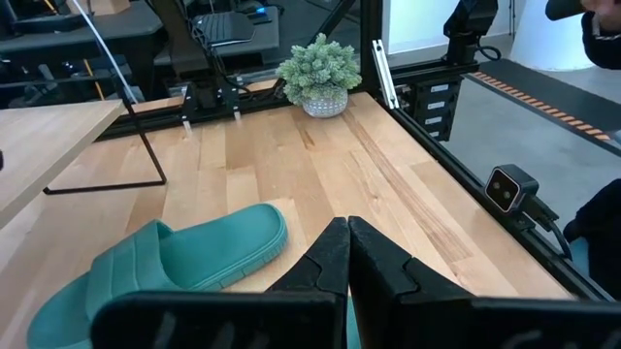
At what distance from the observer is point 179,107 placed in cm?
72.1

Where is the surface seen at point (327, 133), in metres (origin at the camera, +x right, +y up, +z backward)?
(0.027, 0.086, -0.606)

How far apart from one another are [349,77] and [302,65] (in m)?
0.094

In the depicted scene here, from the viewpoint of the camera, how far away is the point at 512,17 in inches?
128.98

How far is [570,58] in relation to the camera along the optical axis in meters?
2.858

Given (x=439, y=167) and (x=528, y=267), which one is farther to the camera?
(x=439, y=167)

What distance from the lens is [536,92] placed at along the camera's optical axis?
2657 mm

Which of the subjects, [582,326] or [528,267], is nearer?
[582,326]

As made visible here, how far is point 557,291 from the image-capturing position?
1.028 ft

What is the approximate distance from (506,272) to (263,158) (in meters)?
0.394

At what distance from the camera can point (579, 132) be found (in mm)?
2110

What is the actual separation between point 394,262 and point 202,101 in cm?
68.0

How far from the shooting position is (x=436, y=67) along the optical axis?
0.783 metres

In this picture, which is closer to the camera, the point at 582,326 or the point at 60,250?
the point at 582,326

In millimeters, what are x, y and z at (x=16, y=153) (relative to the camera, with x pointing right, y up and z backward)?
(-301, 25, -315)

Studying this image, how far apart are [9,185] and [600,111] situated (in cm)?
317.8

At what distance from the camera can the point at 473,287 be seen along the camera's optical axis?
1.063 ft

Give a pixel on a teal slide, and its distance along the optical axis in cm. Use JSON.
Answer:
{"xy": [184, 257], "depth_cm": 36.0}
